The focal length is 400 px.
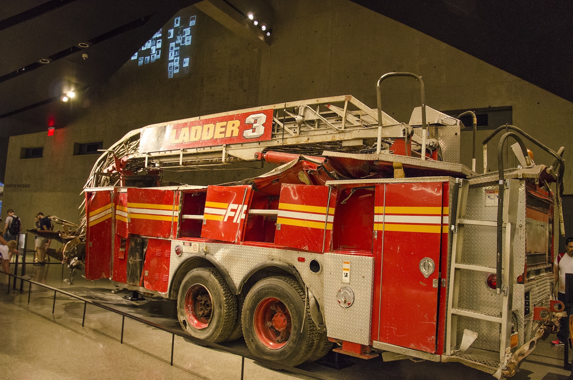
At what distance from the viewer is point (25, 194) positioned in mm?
19422

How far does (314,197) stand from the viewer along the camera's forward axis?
5.12 m

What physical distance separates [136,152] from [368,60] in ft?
21.4

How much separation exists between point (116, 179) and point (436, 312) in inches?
322

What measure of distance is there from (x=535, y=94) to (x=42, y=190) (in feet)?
64.7

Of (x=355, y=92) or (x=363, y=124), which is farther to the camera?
(x=355, y=92)

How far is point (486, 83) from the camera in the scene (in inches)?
381

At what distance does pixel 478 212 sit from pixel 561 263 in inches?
165

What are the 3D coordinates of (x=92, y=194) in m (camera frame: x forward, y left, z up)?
(8.59, 4.14, -0.10)

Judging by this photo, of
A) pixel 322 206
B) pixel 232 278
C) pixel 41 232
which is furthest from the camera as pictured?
pixel 41 232

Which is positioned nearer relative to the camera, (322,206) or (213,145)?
(322,206)

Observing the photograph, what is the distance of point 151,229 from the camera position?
7.36 metres

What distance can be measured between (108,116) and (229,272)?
44.3 feet

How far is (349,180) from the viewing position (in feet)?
15.8

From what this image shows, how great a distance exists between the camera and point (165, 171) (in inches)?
598

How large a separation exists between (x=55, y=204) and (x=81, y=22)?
31.9ft

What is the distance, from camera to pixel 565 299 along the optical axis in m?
5.73

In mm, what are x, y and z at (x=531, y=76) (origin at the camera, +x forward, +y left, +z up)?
(8086, -4925, 2281)

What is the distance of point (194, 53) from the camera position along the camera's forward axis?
14.4 meters

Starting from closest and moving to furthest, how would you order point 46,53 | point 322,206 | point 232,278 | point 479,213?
point 479,213 → point 322,206 → point 232,278 → point 46,53

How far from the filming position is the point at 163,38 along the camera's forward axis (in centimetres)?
1573

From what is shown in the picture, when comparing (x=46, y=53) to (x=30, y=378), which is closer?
(x=30, y=378)

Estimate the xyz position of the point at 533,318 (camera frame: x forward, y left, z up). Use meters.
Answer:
(4.46, -2.74, -1.42)
